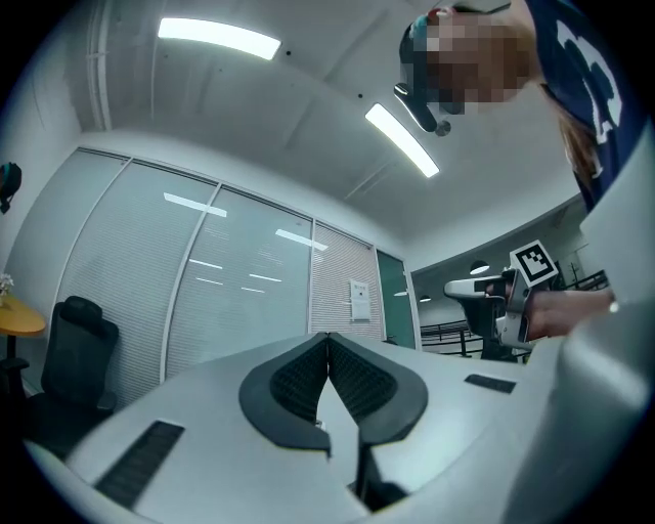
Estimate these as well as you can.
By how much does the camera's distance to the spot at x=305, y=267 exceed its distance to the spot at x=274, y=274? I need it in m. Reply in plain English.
That's about 0.20 metres.
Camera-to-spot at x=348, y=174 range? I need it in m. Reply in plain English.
2.57 metres, roughly.
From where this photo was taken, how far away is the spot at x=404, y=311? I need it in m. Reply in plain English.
Approximately 2.25 metres.
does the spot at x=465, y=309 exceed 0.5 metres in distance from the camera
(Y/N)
N
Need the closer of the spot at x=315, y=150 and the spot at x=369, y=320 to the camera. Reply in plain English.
Should be the spot at x=369, y=320.
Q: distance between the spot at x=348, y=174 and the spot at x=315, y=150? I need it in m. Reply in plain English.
approx 0.73 metres
